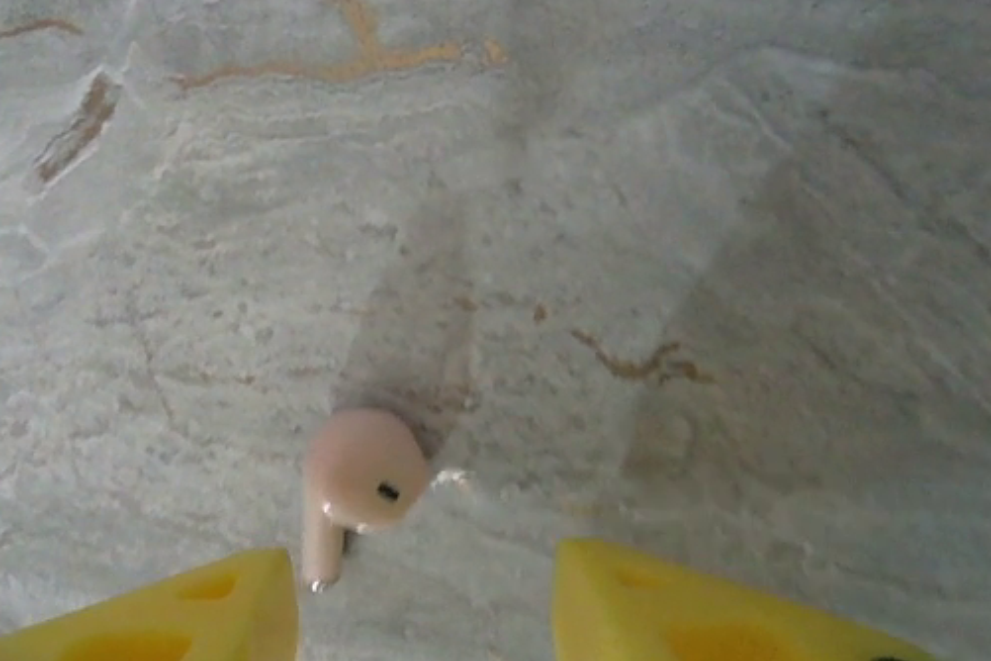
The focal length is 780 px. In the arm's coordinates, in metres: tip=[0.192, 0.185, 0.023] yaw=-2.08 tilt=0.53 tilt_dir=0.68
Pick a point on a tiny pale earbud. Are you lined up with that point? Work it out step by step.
Tiny pale earbud: pixel (366, 472)
Going straight down, the gripper lands at: (474, 524)
Offset right in the image ≈ -0.012 m
Offset up in the image ≈ 0.009 m
Image right, in the arm's axes = (cos(yaw), sin(yaw)) = (cos(-2.08), sin(-2.08)) = (-0.487, -0.873)
Image up, in the arm's axes = (-sin(yaw), cos(yaw)) = (0.873, -0.487)
Move = offset right * image right + offset up * image up = -0.012 * (-0.487, -0.873) + 0.009 * (0.873, -0.487) = (0.014, 0.006) m
New position = tip + move = (0.192, 0.185) + (0.014, 0.006) = (0.206, 0.191) m
Length of the move = sqrt(0.014^2 + 0.006^2) = 0.015 m
Lined up (within 0.02 m)? 0.015 < 0.02, so yes
